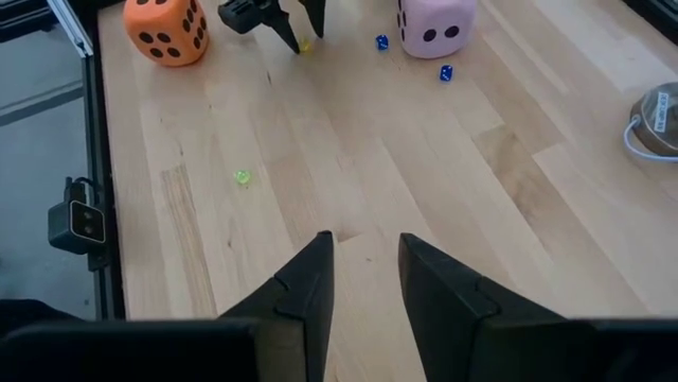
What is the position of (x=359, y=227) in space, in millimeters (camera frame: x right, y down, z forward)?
(24, 42, 369)

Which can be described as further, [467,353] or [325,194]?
[325,194]

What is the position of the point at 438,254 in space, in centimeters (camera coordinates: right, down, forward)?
(2.6, 1.7, 8.8)

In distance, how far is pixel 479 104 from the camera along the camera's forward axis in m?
0.42

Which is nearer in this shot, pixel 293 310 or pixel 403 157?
pixel 293 310

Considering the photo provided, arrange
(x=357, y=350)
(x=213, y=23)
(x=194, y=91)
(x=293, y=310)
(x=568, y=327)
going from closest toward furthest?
(x=568, y=327) < (x=293, y=310) < (x=357, y=350) < (x=194, y=91) < (x=213, y=23)

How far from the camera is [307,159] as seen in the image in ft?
1.35

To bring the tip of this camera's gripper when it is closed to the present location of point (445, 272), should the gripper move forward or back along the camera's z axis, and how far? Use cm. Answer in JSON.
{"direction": "back", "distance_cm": 3.3}

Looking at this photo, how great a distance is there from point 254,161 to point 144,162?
0.488 feet

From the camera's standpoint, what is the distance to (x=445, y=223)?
0.36 meters

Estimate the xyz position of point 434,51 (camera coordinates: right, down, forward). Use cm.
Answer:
(12.6, -17.6, 43.8)

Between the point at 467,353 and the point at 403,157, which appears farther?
the point at 403,157

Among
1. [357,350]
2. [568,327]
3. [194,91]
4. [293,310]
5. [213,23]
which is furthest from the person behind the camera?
[213,23]

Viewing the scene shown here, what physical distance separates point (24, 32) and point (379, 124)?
2.044 feet

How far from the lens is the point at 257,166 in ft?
1.36

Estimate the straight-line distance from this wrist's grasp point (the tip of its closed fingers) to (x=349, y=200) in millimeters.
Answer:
274

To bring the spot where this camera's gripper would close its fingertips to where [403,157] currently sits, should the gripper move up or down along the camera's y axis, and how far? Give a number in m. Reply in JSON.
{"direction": "up", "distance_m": 0.054}

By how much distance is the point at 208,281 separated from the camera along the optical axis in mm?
364

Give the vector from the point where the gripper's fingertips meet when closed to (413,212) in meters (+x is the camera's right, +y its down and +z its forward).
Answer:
(0.072, 0.007, 0.260)

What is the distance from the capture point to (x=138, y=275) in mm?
377

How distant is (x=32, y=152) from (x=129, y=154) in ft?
4.79

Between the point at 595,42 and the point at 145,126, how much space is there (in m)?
0.60

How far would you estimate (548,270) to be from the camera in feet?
1.08

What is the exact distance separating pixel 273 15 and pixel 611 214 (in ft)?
1.38

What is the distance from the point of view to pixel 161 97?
1.584ft

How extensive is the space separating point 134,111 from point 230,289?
299mm

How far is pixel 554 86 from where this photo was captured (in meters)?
0.41
